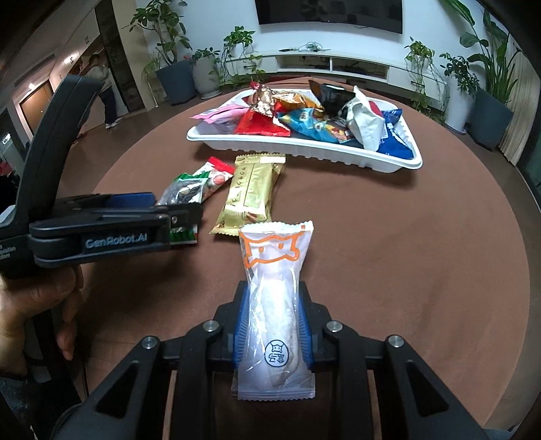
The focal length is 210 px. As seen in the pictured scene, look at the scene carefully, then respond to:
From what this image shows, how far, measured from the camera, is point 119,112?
226.2 cm

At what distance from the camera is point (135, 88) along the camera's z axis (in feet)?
6.29

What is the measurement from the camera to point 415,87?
1.09m

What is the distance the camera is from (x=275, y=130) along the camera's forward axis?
0.766ft

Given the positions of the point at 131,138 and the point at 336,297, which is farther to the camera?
the point at 131,138

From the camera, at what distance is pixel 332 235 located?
16.2 cm

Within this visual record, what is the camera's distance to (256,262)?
0.378 ft

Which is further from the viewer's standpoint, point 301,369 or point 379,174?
point 379,174

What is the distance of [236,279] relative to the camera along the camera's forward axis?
0.15m

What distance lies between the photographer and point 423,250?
5.61 inches

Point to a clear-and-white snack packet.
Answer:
[274, 304]

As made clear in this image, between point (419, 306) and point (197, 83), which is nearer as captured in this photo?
point (419, 306)

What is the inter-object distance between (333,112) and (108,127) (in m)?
3.83

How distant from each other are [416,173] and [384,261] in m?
0.14

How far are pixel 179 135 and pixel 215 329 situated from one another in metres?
0.36

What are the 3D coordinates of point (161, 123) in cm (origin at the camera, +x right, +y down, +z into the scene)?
(-117.2, -118.2, 175.5)

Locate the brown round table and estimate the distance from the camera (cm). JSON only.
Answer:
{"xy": [422, 254], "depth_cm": 14.1}

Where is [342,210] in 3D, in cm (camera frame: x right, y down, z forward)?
(6.3, -2.2, 17.6)

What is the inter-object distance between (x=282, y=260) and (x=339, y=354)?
0.06 meters
